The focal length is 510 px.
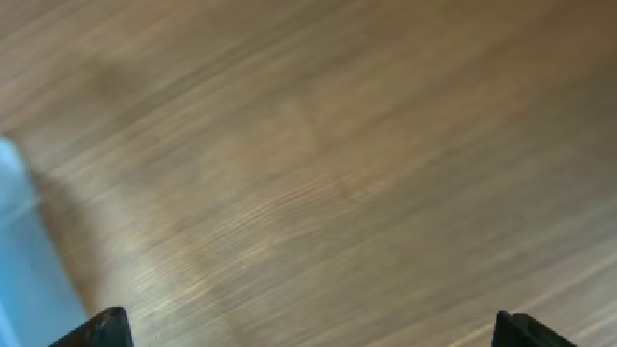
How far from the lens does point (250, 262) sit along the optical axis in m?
0.394

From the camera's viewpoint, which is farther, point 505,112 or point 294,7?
point 294,7

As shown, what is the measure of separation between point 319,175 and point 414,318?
12.6 cm

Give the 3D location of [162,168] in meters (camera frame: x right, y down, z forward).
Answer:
(-0.118, -0.004, 0.415)

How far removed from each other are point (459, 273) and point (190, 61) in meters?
0.272

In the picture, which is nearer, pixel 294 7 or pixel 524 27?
pixel 524 27

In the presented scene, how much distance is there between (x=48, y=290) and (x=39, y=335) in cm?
4.5

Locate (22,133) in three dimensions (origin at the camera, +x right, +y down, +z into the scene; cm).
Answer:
(-24.6, -3.5, 44.0)

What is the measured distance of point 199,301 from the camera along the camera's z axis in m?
0.398

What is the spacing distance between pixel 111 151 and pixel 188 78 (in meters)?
0.089

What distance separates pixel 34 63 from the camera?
1.462 feet

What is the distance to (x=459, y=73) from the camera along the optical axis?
381 millimetres

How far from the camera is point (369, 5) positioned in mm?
399

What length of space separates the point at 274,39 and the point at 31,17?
0.741ft

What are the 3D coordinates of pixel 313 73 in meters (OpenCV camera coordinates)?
(0.004, -0.080, 0.401)

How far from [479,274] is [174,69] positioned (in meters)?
0.291

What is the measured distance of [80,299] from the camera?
0.415 m

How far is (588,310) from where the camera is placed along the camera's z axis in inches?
13.78

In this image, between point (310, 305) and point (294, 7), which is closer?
point (310, 305)

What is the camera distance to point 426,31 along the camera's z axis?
1.276ft

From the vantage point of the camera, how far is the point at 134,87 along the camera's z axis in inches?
16.80
